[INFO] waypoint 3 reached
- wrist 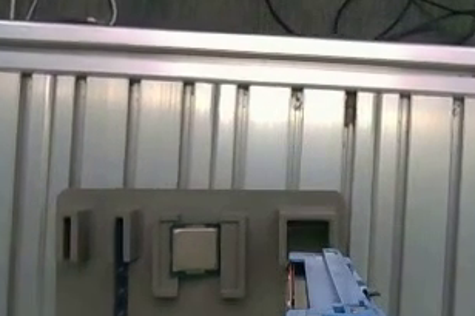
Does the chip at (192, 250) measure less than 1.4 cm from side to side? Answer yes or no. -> No
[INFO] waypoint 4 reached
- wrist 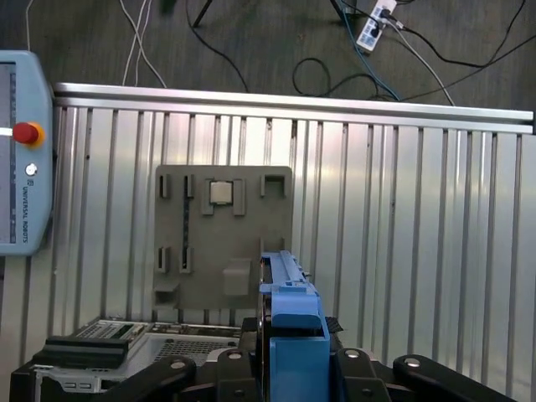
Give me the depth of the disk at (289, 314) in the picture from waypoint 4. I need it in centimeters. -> Its depth is about 12.4 cm.
